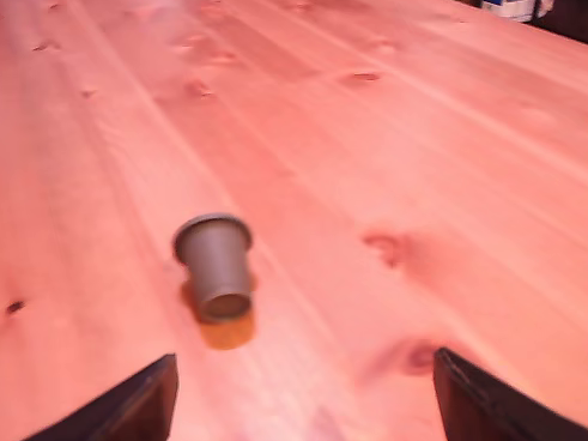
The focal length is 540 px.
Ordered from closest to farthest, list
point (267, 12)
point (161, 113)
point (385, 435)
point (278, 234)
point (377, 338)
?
point (385, 435)
point (377, 338)
point (278, 234)
point (161, 113)
point (267, 12)

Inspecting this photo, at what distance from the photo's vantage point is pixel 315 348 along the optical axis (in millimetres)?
214

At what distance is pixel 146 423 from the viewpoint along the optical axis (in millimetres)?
105

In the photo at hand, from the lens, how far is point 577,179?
12.22 inches

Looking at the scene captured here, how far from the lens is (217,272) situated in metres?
0.218

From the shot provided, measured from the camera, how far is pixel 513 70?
0.445 metres

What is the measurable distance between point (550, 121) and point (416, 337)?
0.225m

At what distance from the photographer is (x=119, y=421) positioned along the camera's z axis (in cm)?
9.3

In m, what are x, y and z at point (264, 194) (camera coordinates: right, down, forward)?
(-0.017, -0.015, 0.309)

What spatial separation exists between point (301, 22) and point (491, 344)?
17.74 inches

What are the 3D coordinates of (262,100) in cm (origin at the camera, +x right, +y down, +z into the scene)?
(-2.4, -9.2, 41.8)

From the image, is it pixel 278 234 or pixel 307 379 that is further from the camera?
pixel 278 234

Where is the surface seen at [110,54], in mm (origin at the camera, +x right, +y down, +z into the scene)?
(-172, -156, 514)

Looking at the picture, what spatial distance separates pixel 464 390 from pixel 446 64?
1.322 ft

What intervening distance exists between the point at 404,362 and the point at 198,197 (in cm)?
15.6

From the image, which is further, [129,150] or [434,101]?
[434,101]

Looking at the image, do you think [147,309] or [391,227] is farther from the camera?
[391,227]

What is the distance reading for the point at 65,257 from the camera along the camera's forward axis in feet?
0.876

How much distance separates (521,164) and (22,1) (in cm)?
64.9

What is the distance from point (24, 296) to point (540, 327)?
225 millimetres

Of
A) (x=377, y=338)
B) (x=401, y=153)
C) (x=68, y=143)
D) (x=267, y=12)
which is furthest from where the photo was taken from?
(x=267, y=12)

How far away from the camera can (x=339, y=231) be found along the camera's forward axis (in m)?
0.278

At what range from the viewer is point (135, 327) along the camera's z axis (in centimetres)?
22.6
